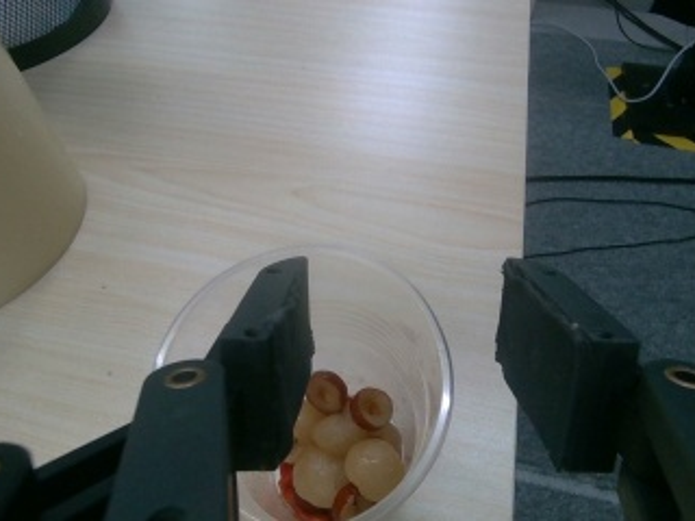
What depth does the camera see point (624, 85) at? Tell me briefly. The z-distance from the camera to point (624, 85) is 132.7 centimeters.
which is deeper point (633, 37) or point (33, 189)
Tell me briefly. Out of point (633, 37) and point (33, 189), the one further from the camera is point (633, 37).
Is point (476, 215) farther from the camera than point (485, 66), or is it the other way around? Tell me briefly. Checking point (476, 215) against point (485, 66), the farther from the camera turns out to be point (485, 66).
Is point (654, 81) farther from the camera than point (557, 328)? Yes
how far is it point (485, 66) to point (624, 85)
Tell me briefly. Straight-line distance, point (485, 66) to point (624, 85): 126.9 centimeters.
